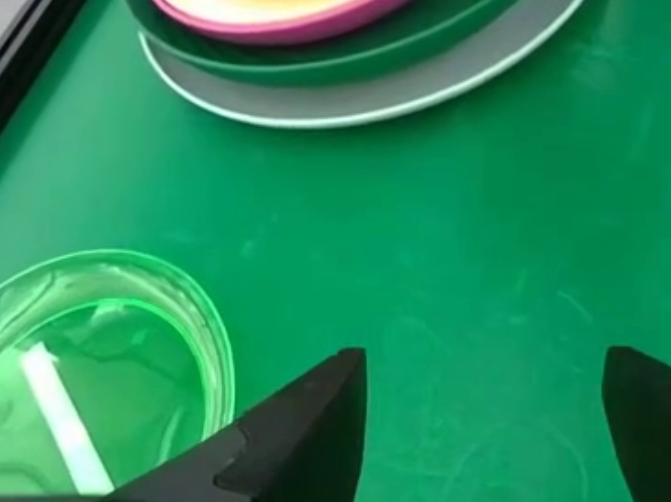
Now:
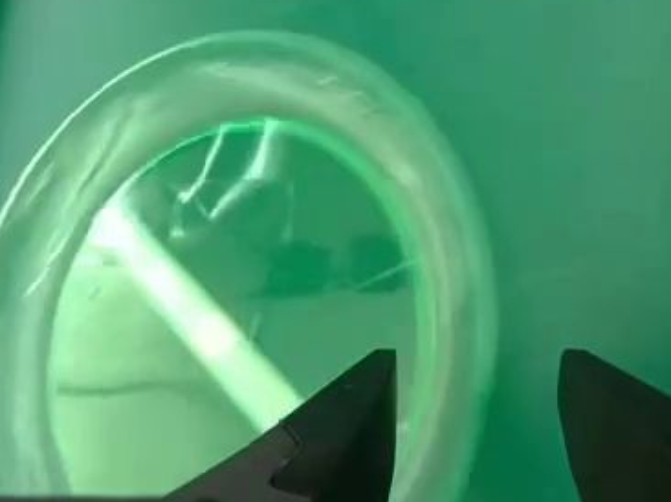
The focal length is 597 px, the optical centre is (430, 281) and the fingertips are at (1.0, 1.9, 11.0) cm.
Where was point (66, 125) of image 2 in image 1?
[8, 283]
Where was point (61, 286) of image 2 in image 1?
out of view
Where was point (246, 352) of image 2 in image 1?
[89, 449]
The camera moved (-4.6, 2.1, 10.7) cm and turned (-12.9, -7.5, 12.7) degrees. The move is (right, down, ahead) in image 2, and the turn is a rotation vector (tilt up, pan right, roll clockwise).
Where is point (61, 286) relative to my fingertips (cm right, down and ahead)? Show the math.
Same point in image 1: out of view, so can't triangulate
Depth by eye ~ 17.2 cm
Right of the camera ~ -10.8 cm
Down from the camera ~ 0.2 cm
From the fingertips = (right, down, depth) - fingertips = (-10.8, 0.2, 17.2) - (1.0, 1.9, 11.0) = (-11.8, -1.7, 6.2) cm
Is that point where the fingertips would close? no
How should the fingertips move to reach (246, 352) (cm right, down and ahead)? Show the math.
Same point in image 1: (89, 449)
Lens distortion: too large to triangulate
Depth by eye ~ 14.4 cm
Right of the camera = (x - centre x) * depth / focal length = (246 - 430) * 14.4 / 597 = -4.4 cm
Down from the camera = (y - centre y) * depth / focal length = (352 - 281) * 14.4 / 597 = 1.7 cm
From the fingertips = (right, down, depth) - fingertips = (-4.4, 1.7, 14.4) - (1.0, 1.9, 11.0) = (-5.4, -0.2, 3.4) cm
Is that point where the fingertips would close? no
